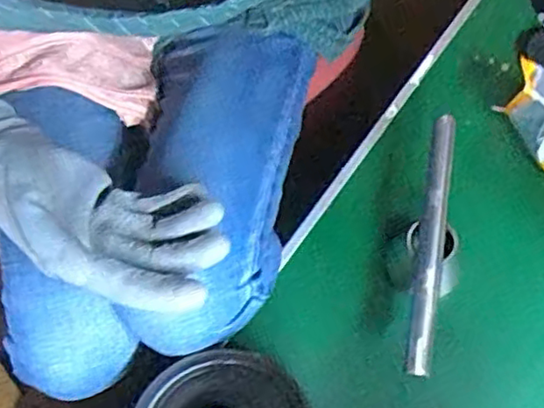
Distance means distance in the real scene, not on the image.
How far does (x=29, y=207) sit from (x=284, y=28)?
0.29 meters

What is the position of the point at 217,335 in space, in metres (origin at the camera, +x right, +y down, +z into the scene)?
(-0.038, 0.091, 0.446)

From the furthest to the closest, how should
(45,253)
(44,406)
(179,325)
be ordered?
(44,406), (179,325), (45,253)

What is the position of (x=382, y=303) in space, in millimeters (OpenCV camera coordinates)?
(89, 80, 519)

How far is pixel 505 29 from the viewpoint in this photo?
597 millimetres

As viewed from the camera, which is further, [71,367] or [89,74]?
[89,74]

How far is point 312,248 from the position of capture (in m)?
0.58

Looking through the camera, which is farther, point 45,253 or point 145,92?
point 145,92

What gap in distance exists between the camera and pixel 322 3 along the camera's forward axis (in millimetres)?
585

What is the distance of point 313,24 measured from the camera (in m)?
0.58

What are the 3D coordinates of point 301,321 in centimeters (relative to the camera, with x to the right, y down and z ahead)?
(2.5, 10.0, 54.5)

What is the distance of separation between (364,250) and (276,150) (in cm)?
12.3

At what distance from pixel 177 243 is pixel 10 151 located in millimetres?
109

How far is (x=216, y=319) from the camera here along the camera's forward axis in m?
0.44

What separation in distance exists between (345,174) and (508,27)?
0.21m

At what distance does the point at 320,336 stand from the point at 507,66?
1.005ft

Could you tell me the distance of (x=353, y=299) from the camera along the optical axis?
53.4cm

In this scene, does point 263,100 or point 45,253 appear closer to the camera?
point 45,253

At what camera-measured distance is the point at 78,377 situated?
44.5cm

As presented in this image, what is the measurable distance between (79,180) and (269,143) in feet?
0.51

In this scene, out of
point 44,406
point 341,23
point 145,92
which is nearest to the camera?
point 145,92

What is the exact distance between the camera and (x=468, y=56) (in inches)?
23.70

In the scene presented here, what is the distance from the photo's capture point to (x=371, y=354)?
504mm
